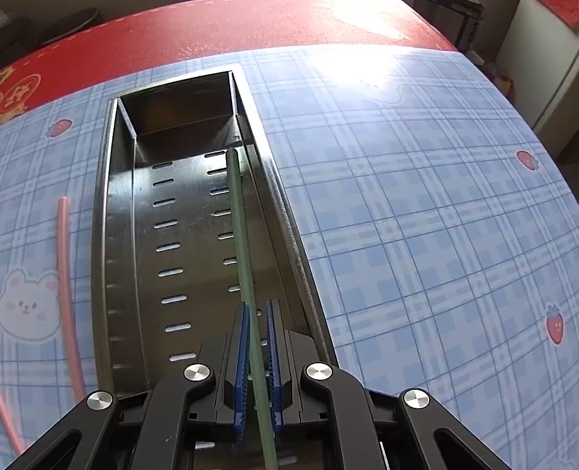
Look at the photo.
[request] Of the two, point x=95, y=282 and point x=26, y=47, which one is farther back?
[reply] Point x=26, y=47.
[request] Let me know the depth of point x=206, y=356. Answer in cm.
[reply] Roughly 8.6 cm.
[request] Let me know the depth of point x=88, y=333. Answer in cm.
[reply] Roughly 14.2 cm.
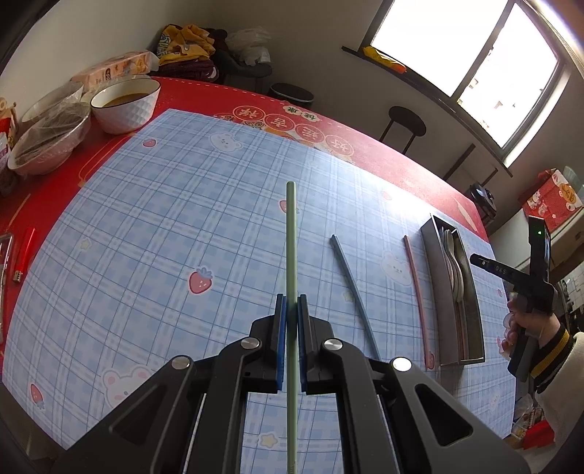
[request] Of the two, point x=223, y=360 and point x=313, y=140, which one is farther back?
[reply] Point x=313, y=140.
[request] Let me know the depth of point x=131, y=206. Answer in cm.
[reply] Roughly 23.5 cm.
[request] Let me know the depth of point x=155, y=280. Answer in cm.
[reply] Roughly 20.3 cm.
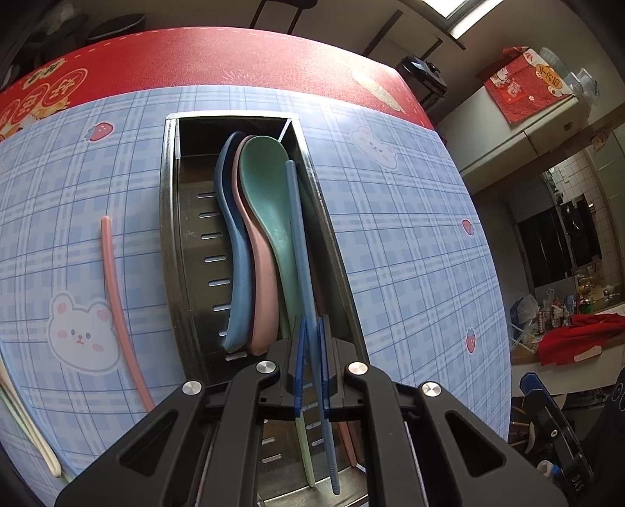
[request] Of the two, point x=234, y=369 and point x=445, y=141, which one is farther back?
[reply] Point x=445, y=141.
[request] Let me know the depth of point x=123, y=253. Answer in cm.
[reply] Roughly 12.2 cm.
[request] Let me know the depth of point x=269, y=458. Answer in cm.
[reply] Roughly 12.0 cm.
